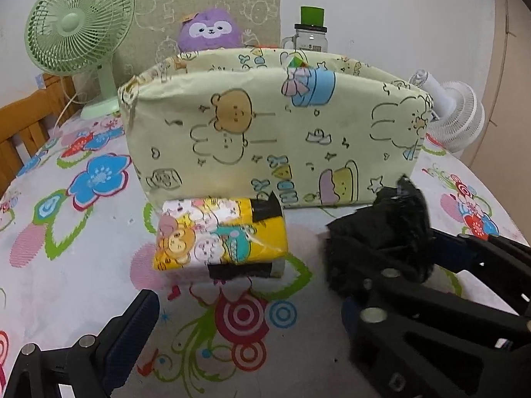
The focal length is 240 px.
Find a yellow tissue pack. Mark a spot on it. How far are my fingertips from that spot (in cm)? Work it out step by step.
Where the fingertips would meet: at (248, 287), depth ≈ 13.1 cm
Yellow tissue pack: at (217, 237), depth ≈ 12.0 cm
Ahead = object depth - fingertip depth = 12.0 - 13.1 = -1.1 cm
Right of the fingertips ≈ -1.6 cm
Down from the fingertips ≈ -2.9 cm
Distance = √(ahead² + right² + down²) = √((-1.1)² + (-1.6)² + (-2.9)²) = 3.5 cm
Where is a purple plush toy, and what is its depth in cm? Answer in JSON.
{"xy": [211, 29], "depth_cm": 35.7}
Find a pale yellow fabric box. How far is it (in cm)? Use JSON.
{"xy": [217, 123], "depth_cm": 10.9}
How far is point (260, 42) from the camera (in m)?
0.463
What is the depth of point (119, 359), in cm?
6.6
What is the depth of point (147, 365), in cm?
9.8
